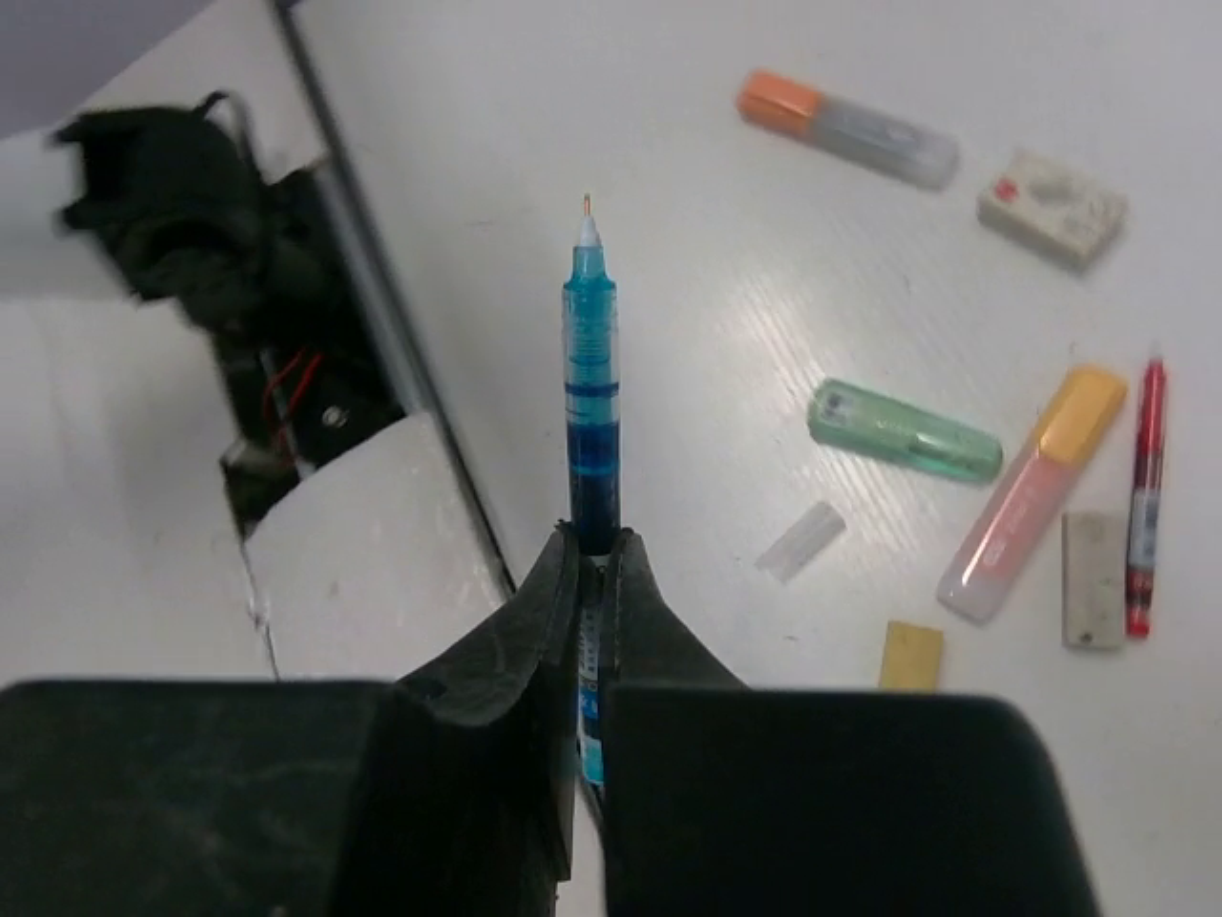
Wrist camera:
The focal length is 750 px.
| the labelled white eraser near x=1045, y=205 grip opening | 3.6 cm |
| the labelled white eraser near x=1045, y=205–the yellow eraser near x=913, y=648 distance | 20.4 cm |
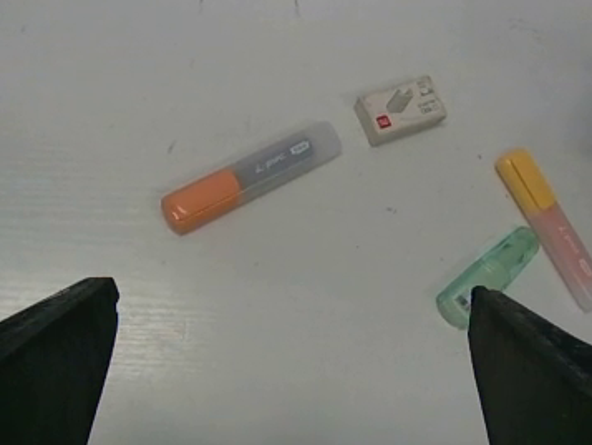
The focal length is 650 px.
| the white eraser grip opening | 3.3 cm |
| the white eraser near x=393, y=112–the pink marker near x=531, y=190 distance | 10.5 cm |
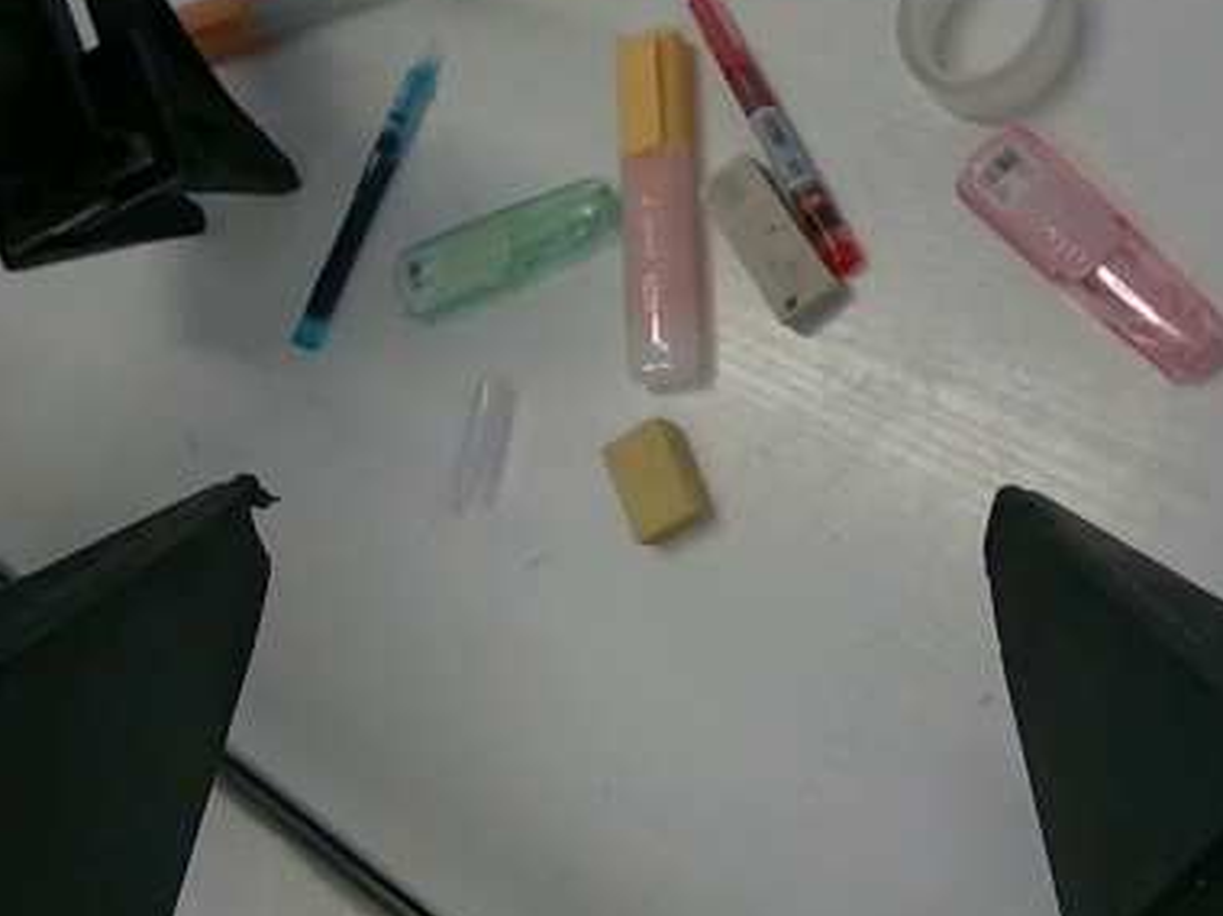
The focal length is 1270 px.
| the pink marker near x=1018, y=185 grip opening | 2.4 cm |
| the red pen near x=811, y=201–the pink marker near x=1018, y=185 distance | 6.2 cm |
